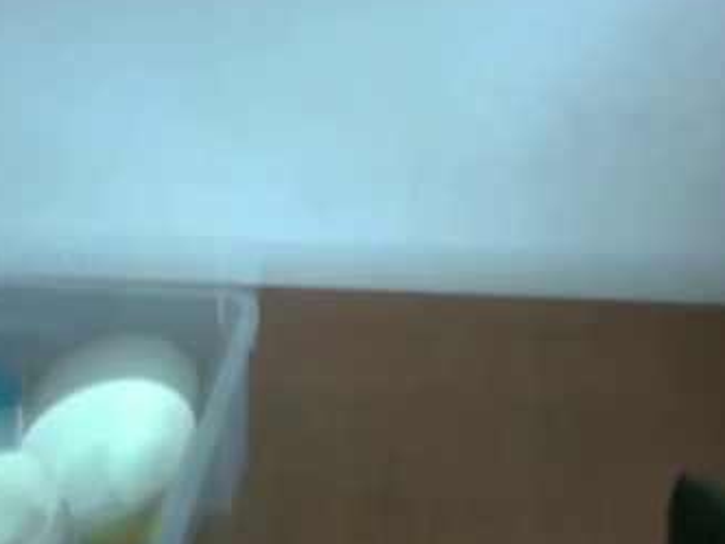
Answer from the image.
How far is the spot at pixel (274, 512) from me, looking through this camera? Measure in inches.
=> About 19.4 in
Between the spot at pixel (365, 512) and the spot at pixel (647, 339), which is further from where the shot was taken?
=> The spot at pixel (647, 339)
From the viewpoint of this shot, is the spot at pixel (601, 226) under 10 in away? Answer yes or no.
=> No
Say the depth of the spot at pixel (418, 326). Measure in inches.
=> About 25.7 in
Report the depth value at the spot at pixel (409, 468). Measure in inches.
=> About 20.6 in
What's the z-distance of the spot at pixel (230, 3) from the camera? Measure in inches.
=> About 22.3 in
